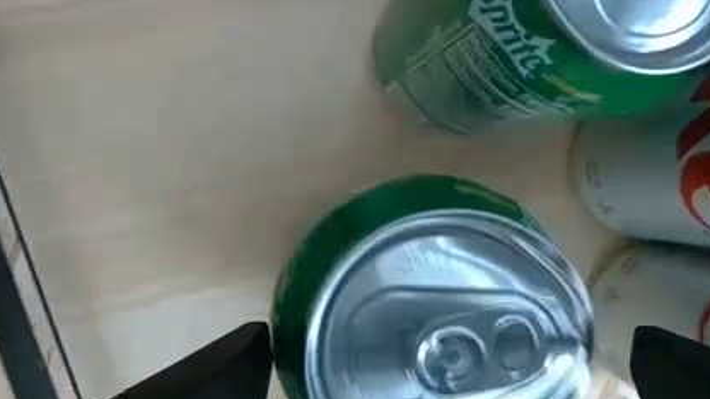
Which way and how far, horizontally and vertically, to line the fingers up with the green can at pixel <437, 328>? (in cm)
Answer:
0.6 cm to the left, 0.6 cm up
